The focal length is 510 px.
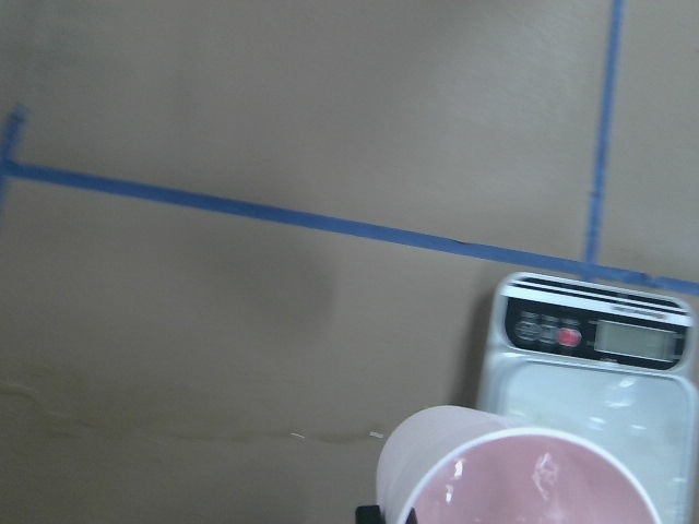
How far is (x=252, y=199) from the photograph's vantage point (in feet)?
1.06

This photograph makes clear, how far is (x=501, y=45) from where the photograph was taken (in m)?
0.35

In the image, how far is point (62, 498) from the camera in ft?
0.99

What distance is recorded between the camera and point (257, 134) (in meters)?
0.33

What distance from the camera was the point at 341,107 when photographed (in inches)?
13.21

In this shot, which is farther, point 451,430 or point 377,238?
point 377,238

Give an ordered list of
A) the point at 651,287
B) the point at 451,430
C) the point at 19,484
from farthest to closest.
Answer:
the point at 651,287, the point at 19,484, the point at 451,430

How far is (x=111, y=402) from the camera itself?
30.7 cm

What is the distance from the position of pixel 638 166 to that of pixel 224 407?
1.086 feet

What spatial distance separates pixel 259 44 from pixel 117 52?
88mm

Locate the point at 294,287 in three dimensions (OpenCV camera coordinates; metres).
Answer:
(-0.036, 0.015, 0.326)

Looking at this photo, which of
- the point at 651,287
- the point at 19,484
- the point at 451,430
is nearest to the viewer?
the point at 451,430

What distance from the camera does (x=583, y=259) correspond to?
1.166 ft

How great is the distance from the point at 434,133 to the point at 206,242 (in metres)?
0.17

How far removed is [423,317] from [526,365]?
7.1cm

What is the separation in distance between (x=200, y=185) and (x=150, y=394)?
0.13 m

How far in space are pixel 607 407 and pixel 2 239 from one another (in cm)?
39.1

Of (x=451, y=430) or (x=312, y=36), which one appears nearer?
(x=451, y=430)

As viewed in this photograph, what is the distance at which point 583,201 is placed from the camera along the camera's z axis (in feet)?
1.17

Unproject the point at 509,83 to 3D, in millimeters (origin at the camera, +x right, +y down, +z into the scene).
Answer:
(111, -126, 353)

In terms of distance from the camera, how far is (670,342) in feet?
1.10

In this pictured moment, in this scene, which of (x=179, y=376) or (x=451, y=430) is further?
(x=179, y=376)

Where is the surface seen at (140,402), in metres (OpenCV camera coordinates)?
(-0.128, 0.084, 0.310)
